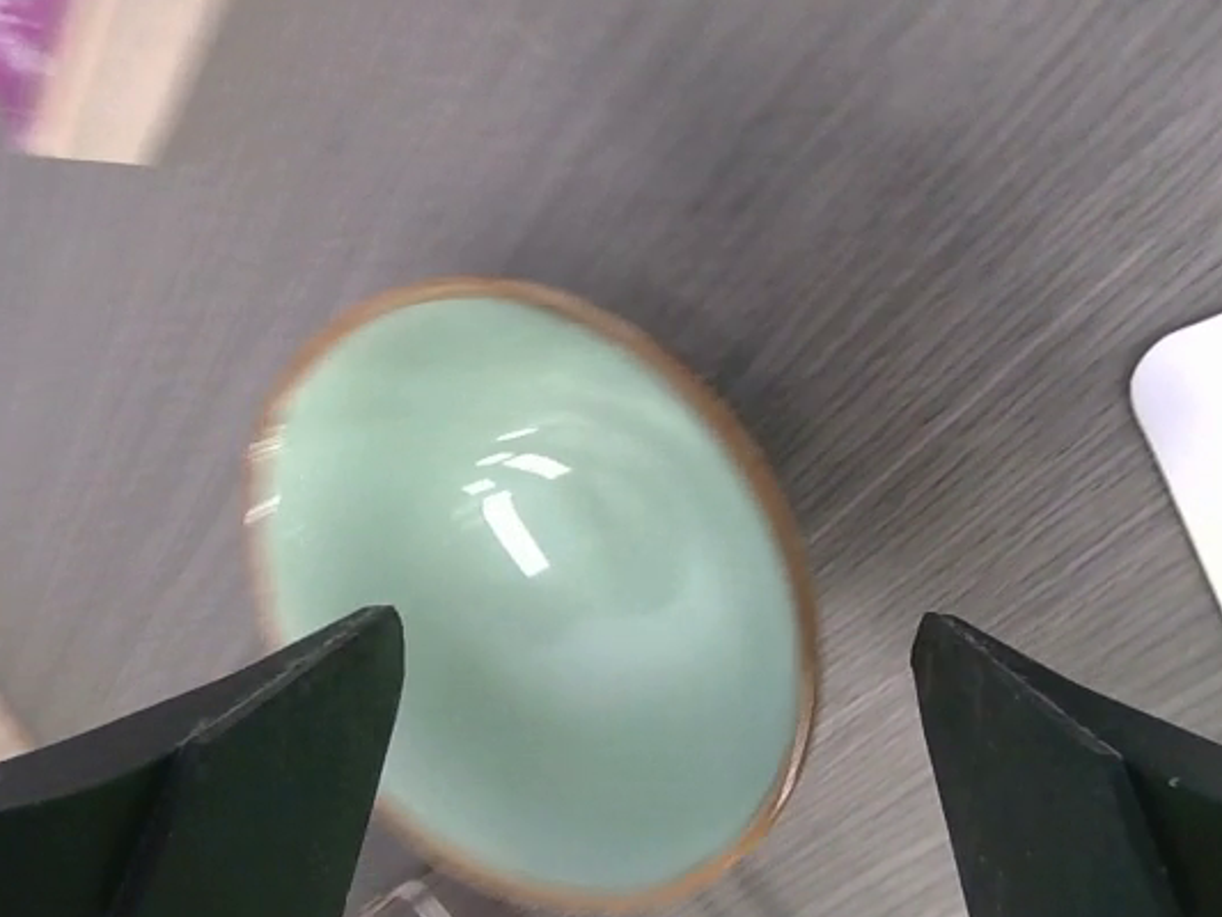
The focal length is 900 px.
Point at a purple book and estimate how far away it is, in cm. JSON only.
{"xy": [3, 19], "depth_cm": 21.9}
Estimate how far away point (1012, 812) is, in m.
0.107
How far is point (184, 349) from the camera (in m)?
0.268
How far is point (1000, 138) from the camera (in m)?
0.160
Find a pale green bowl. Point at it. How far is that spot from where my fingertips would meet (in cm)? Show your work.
Where the fingertips would meet: pixel (653, 632), depth ≈ 14.9 cm
Pale green bowl: pixel (480, 457), depth ≈ 18.7 cm
Ahead = object depth − fingertip depth = 18.7 − 14.9 = 3.8 cm
Right of the fingertips ≈ -3.7 cm
Down from the fingertips ≈ -3.2 cm
Total distance = √(ahead² + right² + down²) = √(3.8² + (-3.7)² + (-3.2)²) = 6.2 cm
